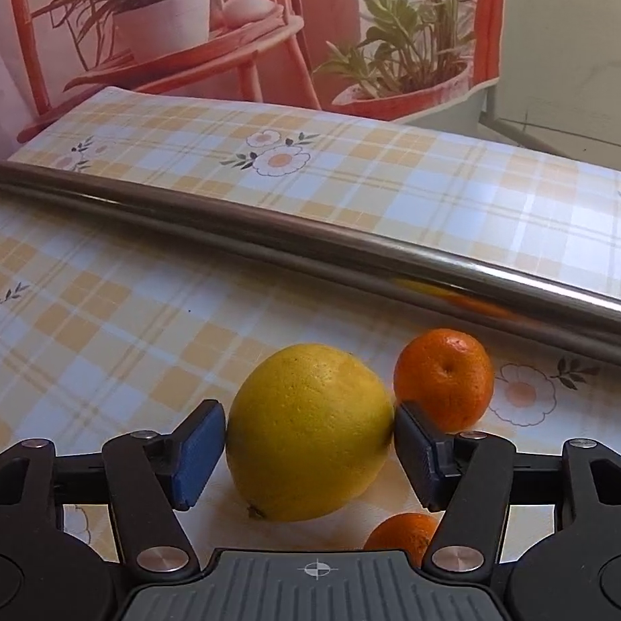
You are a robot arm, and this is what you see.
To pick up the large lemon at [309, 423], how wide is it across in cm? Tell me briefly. 5.0 centimetres, roughly.
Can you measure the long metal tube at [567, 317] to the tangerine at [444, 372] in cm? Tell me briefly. 6.3 centimetres or so.
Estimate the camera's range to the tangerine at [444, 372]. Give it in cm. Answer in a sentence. It's about 17.5 centimetres away.
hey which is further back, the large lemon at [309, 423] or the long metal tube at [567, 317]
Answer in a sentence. The long metal tube is more distant.
